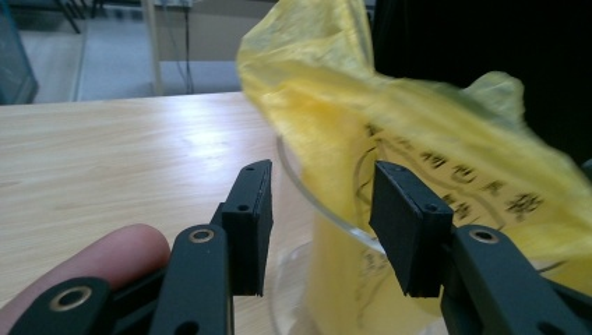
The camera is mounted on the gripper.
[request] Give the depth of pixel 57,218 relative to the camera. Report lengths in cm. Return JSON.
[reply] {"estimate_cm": 29.2}
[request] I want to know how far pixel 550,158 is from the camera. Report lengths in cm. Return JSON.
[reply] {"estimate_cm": 14.8}
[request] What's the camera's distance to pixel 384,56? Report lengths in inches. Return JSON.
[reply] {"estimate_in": 61.6}
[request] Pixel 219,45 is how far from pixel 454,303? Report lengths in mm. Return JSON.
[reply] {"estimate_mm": 1708}
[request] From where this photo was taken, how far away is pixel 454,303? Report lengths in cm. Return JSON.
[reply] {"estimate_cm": 6.9}
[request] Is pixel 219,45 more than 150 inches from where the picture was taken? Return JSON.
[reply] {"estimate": false}
